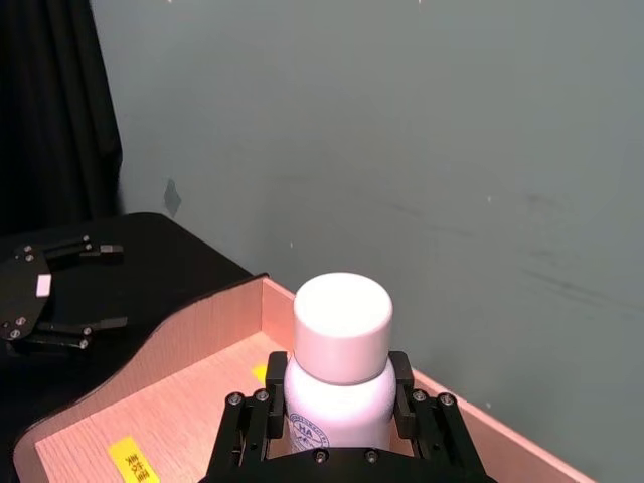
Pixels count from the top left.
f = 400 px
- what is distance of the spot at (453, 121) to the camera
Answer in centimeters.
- From where the picture was taken, the spot at (453, 121) is about 33.2 centimetres away.
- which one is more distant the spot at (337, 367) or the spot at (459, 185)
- Between the spot at (459, 185) and the spot at (337, 367), the one that lies farther from the camera is the spot at (459, 185).
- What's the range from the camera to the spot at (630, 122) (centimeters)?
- Along the camera's viewing axis, the spot at (630, 122) is 25.1 centimetres out.
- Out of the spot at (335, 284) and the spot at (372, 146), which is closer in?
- Checking the spot at (335, 284) against the spot at (372, 146), the one with less depth is the spot at (335, 284).
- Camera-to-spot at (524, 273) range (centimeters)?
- The distance between the lens and the spot at (524, 273) is 32.3 centimetres.
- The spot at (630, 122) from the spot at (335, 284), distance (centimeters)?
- A straight line from the spot at (630, 122) to the spot at (335, 284) would be 24.0 centimetres long.
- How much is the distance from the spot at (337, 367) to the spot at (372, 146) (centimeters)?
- The Euclidean distance from the spot at (337, 367) to the spot at (372, 146) measures 30.7 centimetres.
